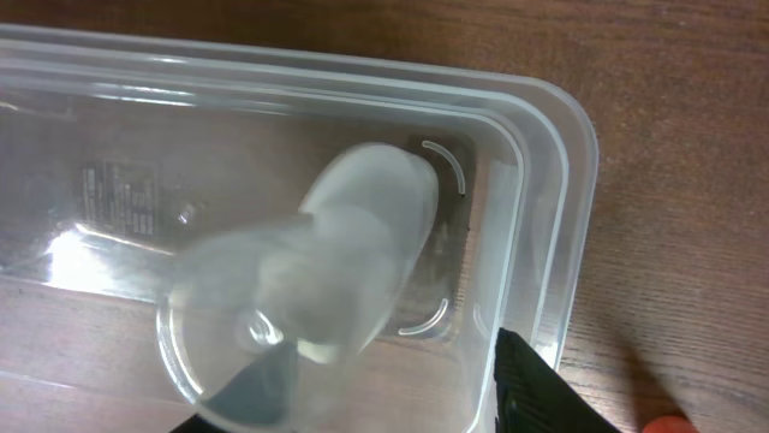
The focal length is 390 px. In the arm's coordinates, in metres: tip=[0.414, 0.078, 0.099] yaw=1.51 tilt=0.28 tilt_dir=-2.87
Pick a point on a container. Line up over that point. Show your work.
Container: at (172, 137)
Going straight down, the gripper lands at: (401, 252)
Gap right in the image ~ -0.120 m
Gap up in the image ~ 0.057 m
Image right, in the arm's axes = (cos(yaw), sin(yaw)) = (cos(1.51), sin(1.51)) = (0.061, 0.998)
Image up, in the arm's axes = (-sin(yaw), cos(yaw)) = (-0.998, 0.061)
Move = gap right * image right + gap up * image up = -0.120 * (0.061, 0.998) + 0.057 * (-0.998, 0.061) = (-0.064, -0.116) m
New position = tip + move = (0.414, 0.078) + (-0.064, -0.116) = (0.350, -0.038) m
Distance to move = sqrt((-0.064)**2 + (-0.116)**2) = 0.132 m
Lined up before the move (within 0.02 m)? 0.132 >= 0.02, so no
